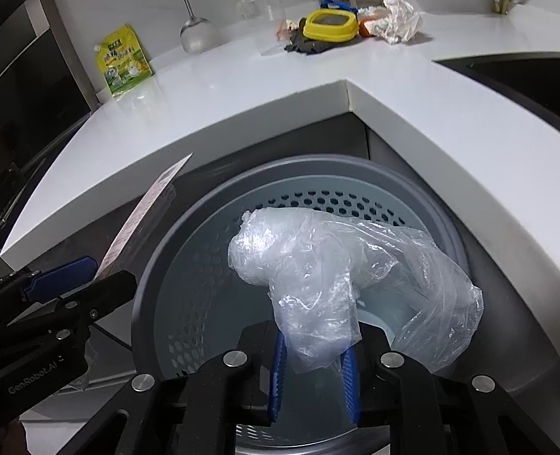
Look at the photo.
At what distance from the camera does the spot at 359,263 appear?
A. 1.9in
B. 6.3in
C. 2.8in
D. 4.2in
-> D.
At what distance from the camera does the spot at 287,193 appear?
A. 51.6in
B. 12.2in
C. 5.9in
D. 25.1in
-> B.
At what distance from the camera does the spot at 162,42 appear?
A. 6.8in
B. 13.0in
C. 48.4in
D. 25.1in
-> D.
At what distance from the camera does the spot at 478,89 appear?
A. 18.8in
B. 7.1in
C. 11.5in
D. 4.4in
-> B.
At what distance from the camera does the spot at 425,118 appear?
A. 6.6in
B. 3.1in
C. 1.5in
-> A.
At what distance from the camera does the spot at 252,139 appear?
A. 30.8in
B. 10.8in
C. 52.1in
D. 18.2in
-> B.
